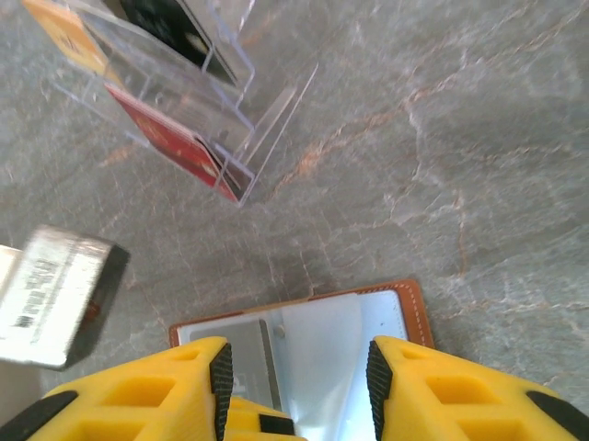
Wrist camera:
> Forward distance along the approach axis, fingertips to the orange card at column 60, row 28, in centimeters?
About 19 cm
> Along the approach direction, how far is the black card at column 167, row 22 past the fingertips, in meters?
About 0.11 m
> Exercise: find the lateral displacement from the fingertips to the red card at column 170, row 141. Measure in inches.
3 in to the left
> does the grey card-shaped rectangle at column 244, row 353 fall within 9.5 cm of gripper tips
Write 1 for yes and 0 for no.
0
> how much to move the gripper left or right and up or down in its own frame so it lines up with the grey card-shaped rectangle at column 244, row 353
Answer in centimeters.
3 cm to the left / 9 cm down
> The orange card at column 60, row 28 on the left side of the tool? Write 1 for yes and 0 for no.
1
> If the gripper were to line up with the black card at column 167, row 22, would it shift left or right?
Left
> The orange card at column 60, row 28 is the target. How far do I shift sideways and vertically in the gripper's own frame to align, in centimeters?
15 cm to the left / 8 cm up
